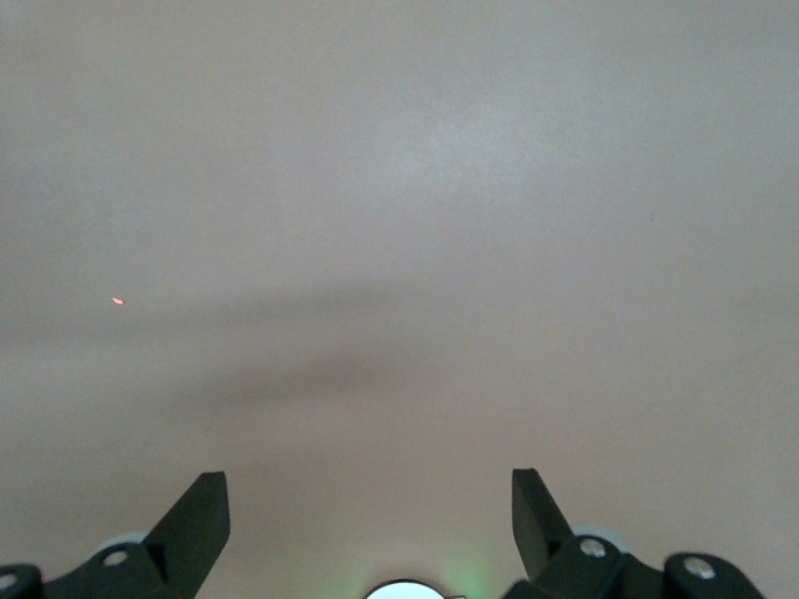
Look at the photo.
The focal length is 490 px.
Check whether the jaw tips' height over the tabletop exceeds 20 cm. yes
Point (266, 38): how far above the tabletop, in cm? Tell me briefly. Its height is 0.0 cm.
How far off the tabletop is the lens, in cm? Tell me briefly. It's 62.5 cm up.
